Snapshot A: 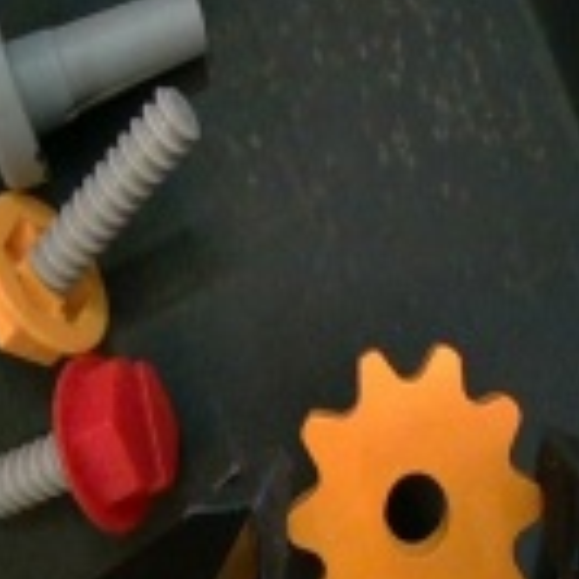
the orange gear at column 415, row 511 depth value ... 17.2cm
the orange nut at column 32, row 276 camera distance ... 17.5cm
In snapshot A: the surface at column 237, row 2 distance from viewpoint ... 19.5cm
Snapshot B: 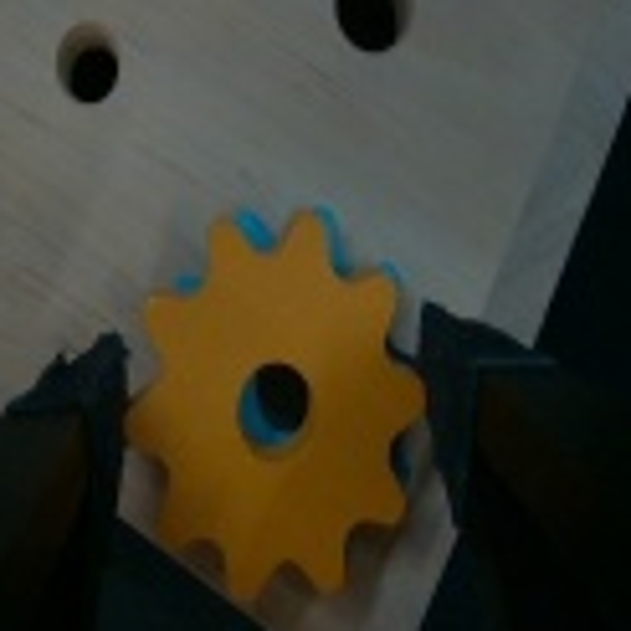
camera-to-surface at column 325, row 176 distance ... 16.1cm
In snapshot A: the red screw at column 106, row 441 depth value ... 15.7cm
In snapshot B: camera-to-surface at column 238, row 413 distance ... 14.4cm
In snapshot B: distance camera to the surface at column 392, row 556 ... 16.1cm
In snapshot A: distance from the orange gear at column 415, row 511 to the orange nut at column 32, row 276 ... 10.4cm
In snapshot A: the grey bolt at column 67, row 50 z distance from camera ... 17.6cm
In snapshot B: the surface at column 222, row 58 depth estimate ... 15.9cm
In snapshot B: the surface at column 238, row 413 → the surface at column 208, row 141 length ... 4.2cm
